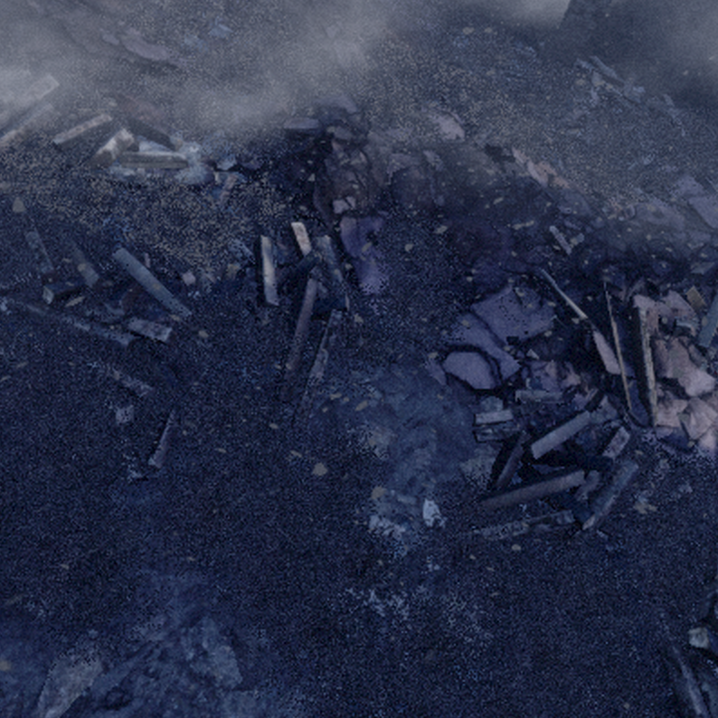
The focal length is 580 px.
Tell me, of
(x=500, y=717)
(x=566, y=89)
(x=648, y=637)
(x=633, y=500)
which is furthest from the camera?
(x=566, y=89)

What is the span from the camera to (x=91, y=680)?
5209mm

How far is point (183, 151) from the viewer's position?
28.4ft

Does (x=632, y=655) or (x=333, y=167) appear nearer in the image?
(x=632, y=655)

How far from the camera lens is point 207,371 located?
6795mm

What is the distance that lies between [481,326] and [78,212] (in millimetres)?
5482

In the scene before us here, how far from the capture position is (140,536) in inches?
220

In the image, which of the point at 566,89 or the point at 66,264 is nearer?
the point at 66,264

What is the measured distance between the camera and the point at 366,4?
37.2ft

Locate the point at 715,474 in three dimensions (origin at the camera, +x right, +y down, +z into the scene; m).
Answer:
(4.84, 1.57, 7.76)

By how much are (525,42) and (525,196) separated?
20.1 feet

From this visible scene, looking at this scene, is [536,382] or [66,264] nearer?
[66,264]

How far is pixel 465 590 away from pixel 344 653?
56.4 inches

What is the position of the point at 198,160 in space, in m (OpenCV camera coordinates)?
(-2.39, -2.97, 8.66)

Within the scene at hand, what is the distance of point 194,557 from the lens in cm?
577

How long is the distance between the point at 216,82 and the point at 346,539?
24.7 feet

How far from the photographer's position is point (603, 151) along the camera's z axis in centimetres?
1119

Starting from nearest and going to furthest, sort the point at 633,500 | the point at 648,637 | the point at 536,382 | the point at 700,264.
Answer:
the point at 648,637 < the point at 633,500 < the point at 536,382 < the point at 700,264

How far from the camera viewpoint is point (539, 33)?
13.1 metres

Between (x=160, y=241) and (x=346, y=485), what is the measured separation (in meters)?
4.04

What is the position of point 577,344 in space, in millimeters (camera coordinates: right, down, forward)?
(3176, -210, 8307)

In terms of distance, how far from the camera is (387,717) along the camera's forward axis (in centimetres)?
545

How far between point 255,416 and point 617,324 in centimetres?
551
